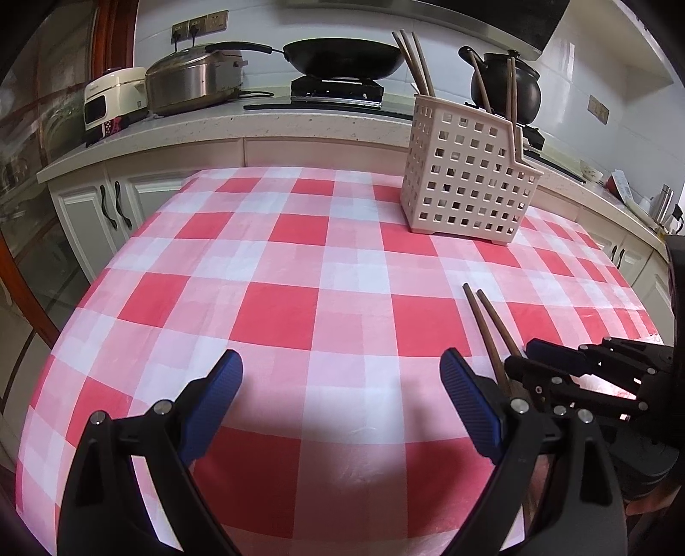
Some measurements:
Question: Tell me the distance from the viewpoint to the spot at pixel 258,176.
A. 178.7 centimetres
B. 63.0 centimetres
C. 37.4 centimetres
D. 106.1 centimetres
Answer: C

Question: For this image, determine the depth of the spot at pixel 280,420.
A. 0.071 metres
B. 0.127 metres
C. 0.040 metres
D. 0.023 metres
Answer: B

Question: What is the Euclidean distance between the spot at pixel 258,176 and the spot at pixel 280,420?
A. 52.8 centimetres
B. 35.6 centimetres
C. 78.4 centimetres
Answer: B

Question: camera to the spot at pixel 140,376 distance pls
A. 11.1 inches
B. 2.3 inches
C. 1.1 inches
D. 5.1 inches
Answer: D

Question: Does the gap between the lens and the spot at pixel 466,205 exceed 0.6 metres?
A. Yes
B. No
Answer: B

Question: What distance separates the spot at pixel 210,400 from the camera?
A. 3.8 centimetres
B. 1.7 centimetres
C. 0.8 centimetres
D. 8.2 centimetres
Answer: D

